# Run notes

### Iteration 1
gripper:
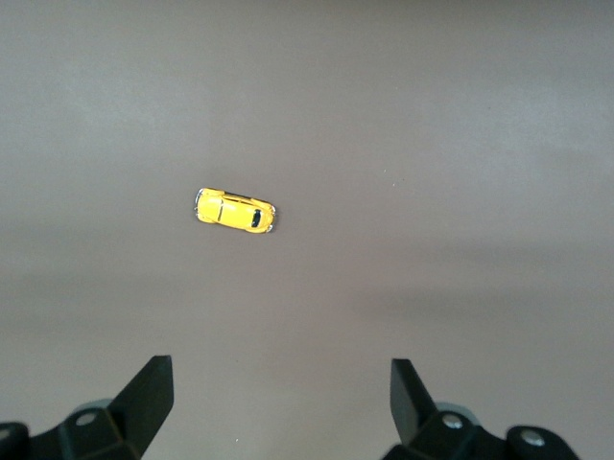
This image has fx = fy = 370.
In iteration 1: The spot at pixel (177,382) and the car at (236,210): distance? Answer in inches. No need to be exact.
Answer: roughly 12 inches

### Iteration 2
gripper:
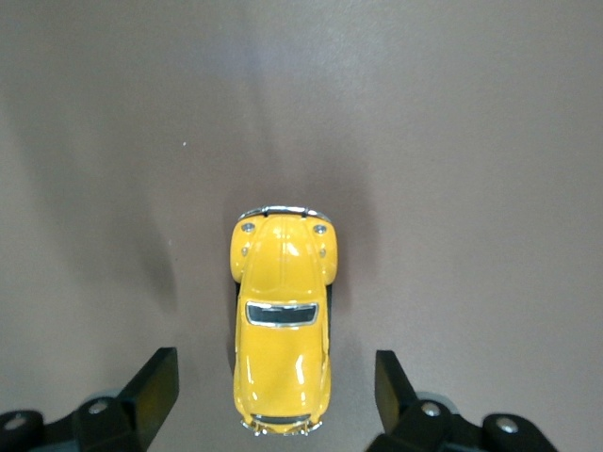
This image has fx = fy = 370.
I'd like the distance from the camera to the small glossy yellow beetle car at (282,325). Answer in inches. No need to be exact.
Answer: roughly 6 inches

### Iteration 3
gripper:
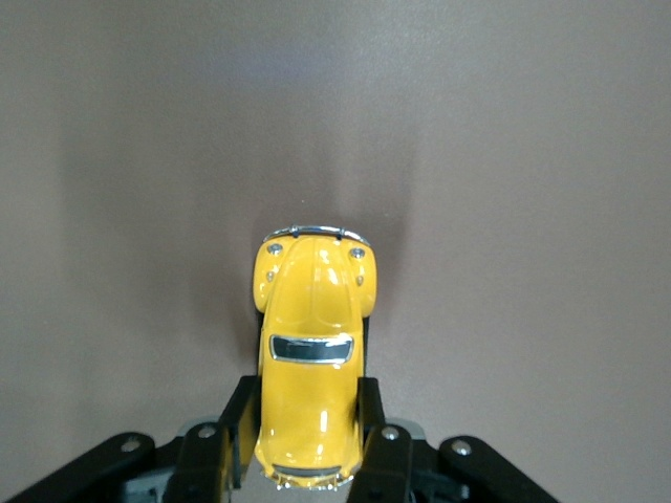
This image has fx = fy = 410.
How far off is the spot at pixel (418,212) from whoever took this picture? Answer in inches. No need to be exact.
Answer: roughly 7 inches
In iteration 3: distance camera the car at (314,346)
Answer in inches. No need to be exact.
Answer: roughly 6 inches
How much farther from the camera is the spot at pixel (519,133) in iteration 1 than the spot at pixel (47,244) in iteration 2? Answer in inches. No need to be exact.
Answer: 14 inches
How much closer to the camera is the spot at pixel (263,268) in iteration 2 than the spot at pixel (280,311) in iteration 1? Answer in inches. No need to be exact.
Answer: 16 inches
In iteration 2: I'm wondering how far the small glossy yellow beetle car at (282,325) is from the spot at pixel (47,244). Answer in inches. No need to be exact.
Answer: roughly 5 inches
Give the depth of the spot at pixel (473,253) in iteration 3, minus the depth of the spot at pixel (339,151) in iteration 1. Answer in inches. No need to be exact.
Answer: -14 inches
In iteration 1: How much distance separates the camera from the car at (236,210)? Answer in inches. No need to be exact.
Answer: roughly 20 inches
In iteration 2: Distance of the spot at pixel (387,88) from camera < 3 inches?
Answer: nope
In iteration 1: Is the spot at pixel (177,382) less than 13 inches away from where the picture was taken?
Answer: nope
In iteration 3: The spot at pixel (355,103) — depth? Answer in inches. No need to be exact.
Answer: roughly 6 inches
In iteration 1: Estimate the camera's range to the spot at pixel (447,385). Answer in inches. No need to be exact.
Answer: roughly 22 inches
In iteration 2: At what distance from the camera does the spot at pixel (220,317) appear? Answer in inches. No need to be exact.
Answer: roughly 7 inches
